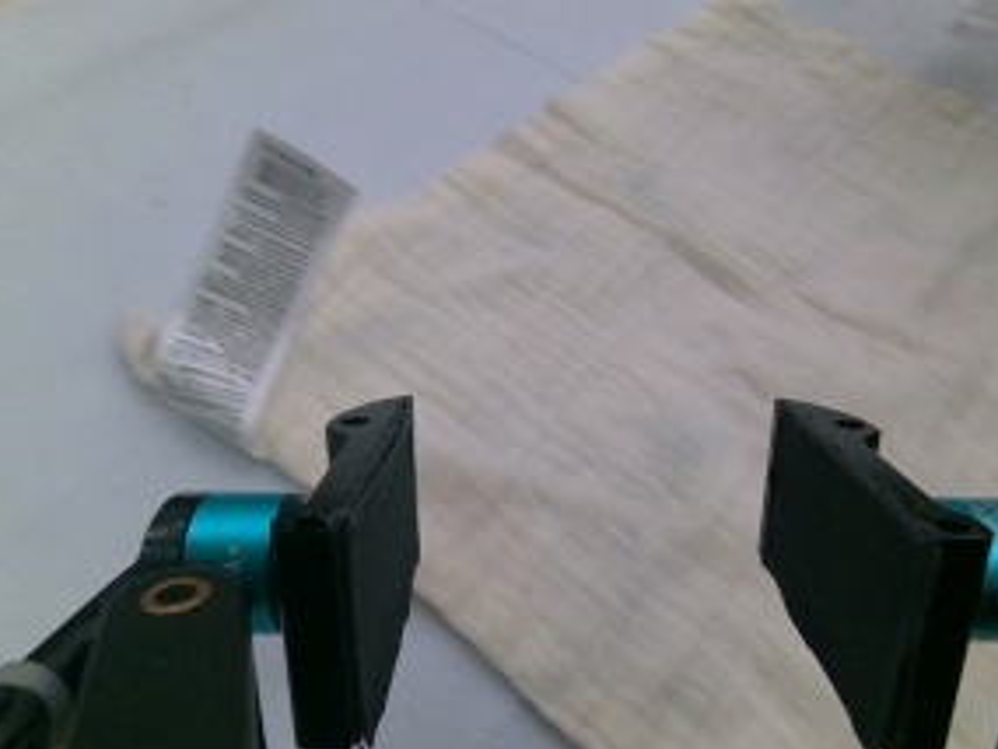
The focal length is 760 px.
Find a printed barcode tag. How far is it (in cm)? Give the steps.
Pixel: (222, 348)
Edges: (193, 415), (304, 157)
Size in the image = sqrt((304 - 193)^2 + (415 - 157)^2) = 281 px
Actual size ≈ 7.4 cm
Depth = focal length * actual size / size in the image = 760 * 7.4 / 281 = 20.0 cm
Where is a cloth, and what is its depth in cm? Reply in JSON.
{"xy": [758, 229], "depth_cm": 26.3}
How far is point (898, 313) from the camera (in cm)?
24.5
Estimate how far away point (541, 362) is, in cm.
21.9
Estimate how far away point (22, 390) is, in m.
0.200
